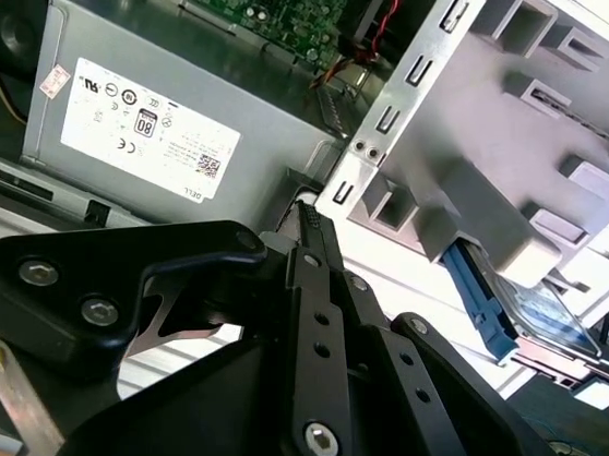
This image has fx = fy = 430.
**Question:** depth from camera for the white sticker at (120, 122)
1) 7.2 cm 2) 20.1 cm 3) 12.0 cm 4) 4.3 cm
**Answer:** 2) 20.1 cm

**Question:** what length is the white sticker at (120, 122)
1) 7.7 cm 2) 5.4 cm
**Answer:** 1) 7.7 cm

